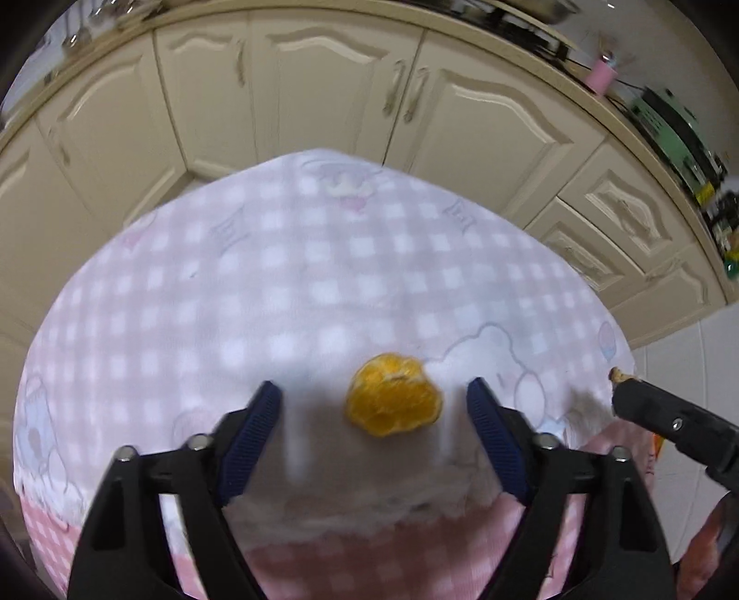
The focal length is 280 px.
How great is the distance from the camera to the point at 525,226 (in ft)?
2.13

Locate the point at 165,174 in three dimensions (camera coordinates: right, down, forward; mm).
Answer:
(-804, -523, 797)

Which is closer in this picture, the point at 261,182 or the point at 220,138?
the point at 261,182

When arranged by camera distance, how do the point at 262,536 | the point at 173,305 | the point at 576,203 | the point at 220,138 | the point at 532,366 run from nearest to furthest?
the point at 262,536 → the point at 173,305 → the point at 532,366 → the point at 576,203 → the point at 220,138

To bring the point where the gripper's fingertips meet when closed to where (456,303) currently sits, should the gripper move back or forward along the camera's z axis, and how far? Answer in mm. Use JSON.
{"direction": "forward", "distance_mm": 19}

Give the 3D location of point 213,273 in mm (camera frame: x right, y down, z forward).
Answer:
(-83, -19, 131)

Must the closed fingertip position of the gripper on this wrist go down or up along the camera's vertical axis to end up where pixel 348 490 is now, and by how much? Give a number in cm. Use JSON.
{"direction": "down", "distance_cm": 4.4}

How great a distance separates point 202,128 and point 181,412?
39.05 inches

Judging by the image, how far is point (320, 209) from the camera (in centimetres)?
15.6

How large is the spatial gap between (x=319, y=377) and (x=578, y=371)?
0.540 ft

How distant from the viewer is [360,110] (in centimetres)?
53.3

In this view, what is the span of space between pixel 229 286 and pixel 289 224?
0.157ft

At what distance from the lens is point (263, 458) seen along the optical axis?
0.10 m

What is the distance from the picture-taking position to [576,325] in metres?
0.16

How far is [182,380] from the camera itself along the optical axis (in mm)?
109

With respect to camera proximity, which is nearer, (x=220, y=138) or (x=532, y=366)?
(x=532, y=366)

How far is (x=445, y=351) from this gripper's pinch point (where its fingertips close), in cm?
4.0

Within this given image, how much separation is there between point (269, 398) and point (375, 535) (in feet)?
0.27

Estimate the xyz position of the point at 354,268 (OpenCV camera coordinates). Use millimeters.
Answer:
(-9, -21, 146)

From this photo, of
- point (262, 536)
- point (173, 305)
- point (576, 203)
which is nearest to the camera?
point (262, 536)

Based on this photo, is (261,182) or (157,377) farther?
(261,182)

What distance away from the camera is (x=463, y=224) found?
174 mm

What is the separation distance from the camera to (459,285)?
15.5 centimetres

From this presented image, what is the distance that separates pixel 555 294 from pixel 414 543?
0.18 m

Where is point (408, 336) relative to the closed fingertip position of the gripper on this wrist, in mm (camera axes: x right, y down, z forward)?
(18, -22, 8)

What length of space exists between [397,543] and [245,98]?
0.89 metres

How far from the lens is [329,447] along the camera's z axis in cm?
11.3
